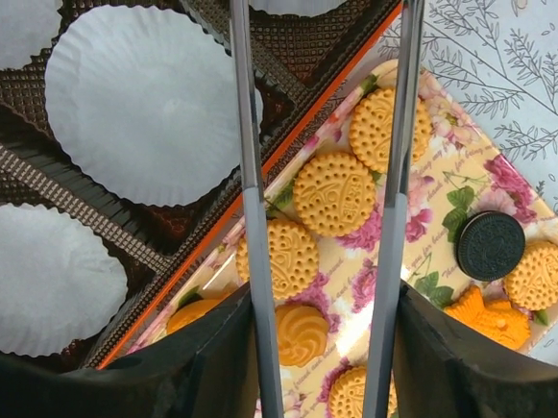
The gap between the jaw tips and the orange cookie at (300, 319) is about 4.4 inches.
From the fingertips, the distance to the flowered tray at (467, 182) comes to 6.1 inches.
The gap from the gripper tips to the golden cookie at (334, 184) is around 3.9 inches.
Along where the gripper points, the separation between its tips and the black cookie at (490, 245) is 3.3 inches.
The side offset from the fingertips to the black cookie at (490, 245) works out to 4.1 inches right.
